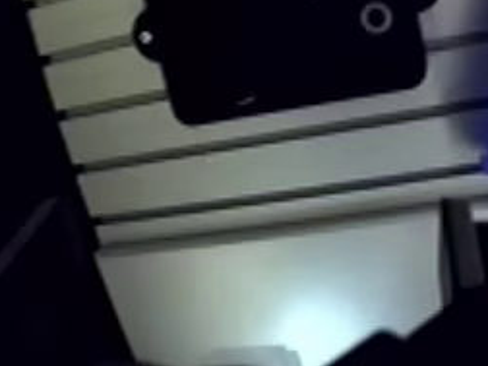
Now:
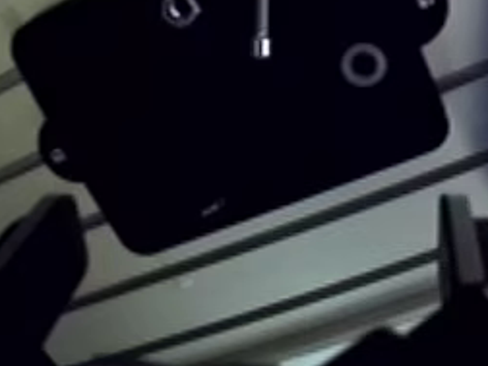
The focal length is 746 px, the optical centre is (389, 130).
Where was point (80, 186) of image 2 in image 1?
[157, 66]
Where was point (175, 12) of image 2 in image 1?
out of view
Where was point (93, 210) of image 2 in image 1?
[161, 86]
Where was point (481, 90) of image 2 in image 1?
[456, 57]
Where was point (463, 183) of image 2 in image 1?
[432, 125]
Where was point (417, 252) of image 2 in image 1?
[390, 173]
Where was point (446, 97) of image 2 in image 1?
[429, 55]
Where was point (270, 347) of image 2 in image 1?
[259, 229]
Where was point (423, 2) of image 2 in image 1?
out of view
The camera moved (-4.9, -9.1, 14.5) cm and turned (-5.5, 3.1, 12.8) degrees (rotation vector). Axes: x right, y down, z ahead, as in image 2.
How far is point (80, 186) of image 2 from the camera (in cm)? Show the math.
In image 1: (157, 66)
Lens distortion: too large to triangulate
Depth ≈ 41.3 cm
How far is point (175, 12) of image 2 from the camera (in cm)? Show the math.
In image 1: out of view, so can't triangulate
Depth ≈ 36.0 cm
